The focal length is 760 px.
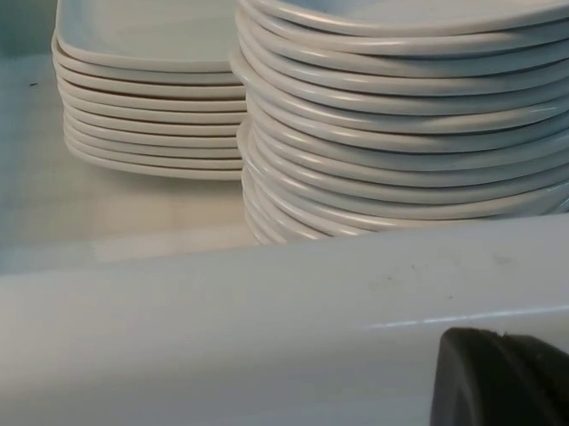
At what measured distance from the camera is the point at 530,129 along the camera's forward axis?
0.792ft

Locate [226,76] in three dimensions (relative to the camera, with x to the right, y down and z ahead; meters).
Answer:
(-0.027, -0.065, 0.360)

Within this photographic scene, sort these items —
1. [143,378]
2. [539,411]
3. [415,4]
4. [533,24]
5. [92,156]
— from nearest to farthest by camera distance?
[539,411], [143,378], [533,24], [415,4], [92,156]

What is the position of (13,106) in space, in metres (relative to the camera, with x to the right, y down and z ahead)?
(-0.181, -0.071, 0.495)

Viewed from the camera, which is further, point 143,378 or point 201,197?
point 201,197

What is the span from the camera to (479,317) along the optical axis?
0.14 metres

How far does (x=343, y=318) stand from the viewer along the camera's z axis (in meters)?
0.14

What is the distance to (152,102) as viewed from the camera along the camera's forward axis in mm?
369

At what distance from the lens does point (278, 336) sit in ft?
0.46

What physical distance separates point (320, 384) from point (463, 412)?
4.3 cm

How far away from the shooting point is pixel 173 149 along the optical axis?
15.23 inches

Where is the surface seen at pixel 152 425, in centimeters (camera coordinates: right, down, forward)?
(-2.4, 3.8, 13.8)

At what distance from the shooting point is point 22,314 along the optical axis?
143mm

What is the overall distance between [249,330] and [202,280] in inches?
0.60

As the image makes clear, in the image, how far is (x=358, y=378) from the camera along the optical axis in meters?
0.14

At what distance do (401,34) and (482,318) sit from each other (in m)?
0.10

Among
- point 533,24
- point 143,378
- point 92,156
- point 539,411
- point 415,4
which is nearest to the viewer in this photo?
point 539,411

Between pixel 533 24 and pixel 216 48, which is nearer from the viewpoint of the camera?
pixel 533 24

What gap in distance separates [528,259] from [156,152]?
10.32 inches

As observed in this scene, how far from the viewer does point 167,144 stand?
0.38m

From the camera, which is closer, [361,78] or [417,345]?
[417,345]

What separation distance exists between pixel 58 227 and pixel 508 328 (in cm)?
29.3

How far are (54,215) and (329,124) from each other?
208mm
